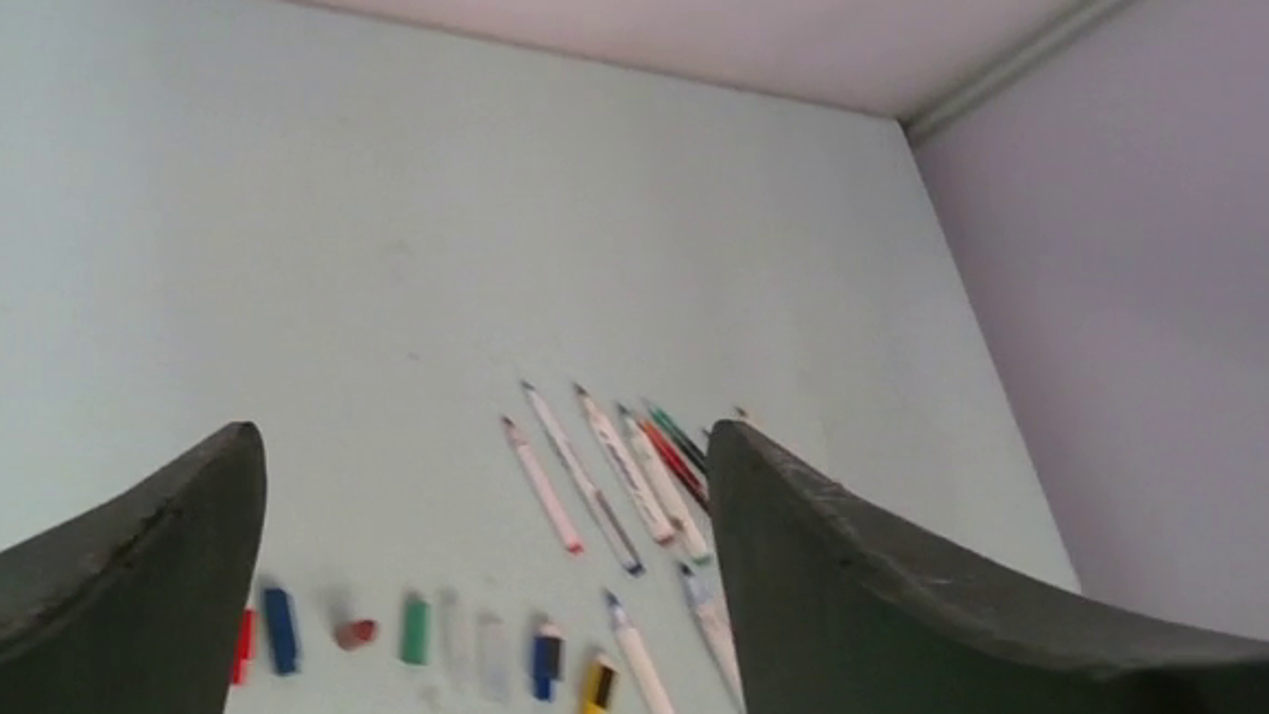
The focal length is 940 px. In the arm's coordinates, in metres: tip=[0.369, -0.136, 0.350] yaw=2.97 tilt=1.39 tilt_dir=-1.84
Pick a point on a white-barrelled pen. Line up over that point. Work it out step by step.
White-barrelled pen: pixel (544, 413)
Where the gripper would land: (140, 680)
Gap right in the picture ~ 0.211 m
Gap up in the picture ~ 0.169 m
Picture right, in the arm's axes = (cos(yaw), sin(yaw)) = (cos(2.97), sin(2.97)) = (-0.985, 0.171)
Picture up, in the arm's axes = (-sin(yaw), cos(yaw)) = (-0.171, -0.985)
Move = gap right * picture right + gap up * picture up = 0.211 * (-0.985, 0.171) + 0.169 * (-0.171, -0.985) = (-0.237, -0.130) m
Target = tip + move = (0.369, -0.136) + (-0.237, -0.130) = (0.132, -0.266) m
Length of the move = sqrt((-0.237)**2 + (-0.130)**2) = 0.270 m
Lined up already (within 0.02 m)? 0.270 >= 0.02, so no
